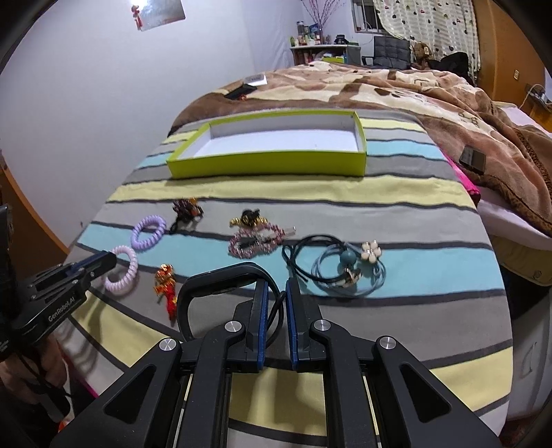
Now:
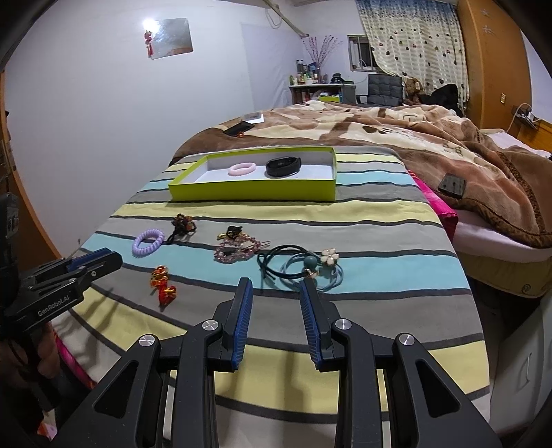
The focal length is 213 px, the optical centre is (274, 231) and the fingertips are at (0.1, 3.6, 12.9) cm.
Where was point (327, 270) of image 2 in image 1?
[368, 267]
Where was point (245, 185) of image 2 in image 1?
[256, 157]
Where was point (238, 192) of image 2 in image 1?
[249, 165]
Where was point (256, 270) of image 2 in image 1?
[283, 267]
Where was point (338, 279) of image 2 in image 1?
[380, 279]
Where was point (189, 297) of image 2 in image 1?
[203, 307]
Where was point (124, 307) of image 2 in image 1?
[129, 319]
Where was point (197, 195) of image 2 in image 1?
[201, 170]
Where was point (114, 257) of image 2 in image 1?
[109, 257]
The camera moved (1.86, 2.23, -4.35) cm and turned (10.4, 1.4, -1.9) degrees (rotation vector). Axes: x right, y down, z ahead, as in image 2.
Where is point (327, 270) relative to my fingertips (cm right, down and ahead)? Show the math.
Match in image 1: (368, 267)
Lens distortion: small
Without the rotation = (368, 267) rotated by (-10.4, -1.4, 1.9) degrees = (364, 311)
Parallax in y = 311 − 270 = 41 px
Pixels from centre = 311 − 231 = 80 px
Depth = (focal length × move down − pixels from centre × move ahead) / parallax = (213 × 2.23 − 80 × (-4.35)) / 41 = (474.99 − (-348)) / 41 = 822.99 / 41 = 20.1 cm
Right of the camera ≈ 5.2 cm
Down from the camera ≈ 3.8 cm
Offset = (right, down, depth) − fingertips = (5.2, 3.8, 20.1) − (0.1, 3.6, 12.9) = (5.1, 0.2, 7.2) cm
Between the fingers? no
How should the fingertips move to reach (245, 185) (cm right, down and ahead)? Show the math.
Match in image 1: (256, 157)
Lens distortion: too large to triangulate
Estimated depth ≈ 29.7 cm
Right of the camera ≈ -4.2 cm
Down from the camera ≈ -6.6 cm
Offset = (right, down, depth) − fingertips = (-4.2, -6.6, 29.7) − (0.1, 3.6, 12.9) = (-4.3, -10.2, 16.8) cm
Between the fingers? no
